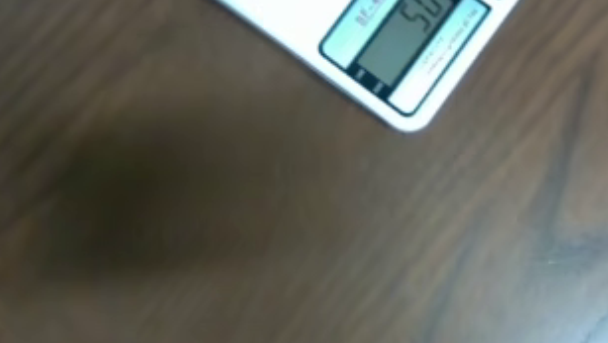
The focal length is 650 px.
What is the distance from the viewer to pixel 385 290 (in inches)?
12.01

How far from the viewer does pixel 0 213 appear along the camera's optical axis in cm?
34.0

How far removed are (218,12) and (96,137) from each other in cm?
8.7

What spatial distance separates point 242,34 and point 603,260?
0.210 meters

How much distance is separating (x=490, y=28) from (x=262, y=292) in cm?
16.7

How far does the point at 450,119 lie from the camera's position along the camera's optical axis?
312mm

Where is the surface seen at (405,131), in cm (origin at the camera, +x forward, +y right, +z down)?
(31.4, 5.0, -1.9)

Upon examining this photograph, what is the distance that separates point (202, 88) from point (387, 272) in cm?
13.0

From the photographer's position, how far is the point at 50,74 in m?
0.347

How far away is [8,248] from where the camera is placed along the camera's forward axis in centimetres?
33.6

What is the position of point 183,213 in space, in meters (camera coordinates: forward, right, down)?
(0.326, -0.057, 0.021)

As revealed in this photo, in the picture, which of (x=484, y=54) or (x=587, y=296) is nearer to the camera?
(x=587, y=296)

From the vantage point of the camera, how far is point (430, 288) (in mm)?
302

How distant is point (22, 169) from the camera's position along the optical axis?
34.2 cm

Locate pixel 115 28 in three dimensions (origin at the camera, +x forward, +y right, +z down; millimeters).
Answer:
(345, -93, -72)

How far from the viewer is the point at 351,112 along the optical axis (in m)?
0.320

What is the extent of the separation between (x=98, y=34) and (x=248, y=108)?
8.7 centimetres

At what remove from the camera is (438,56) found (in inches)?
11.89

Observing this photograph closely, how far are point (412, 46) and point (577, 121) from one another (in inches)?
3.51
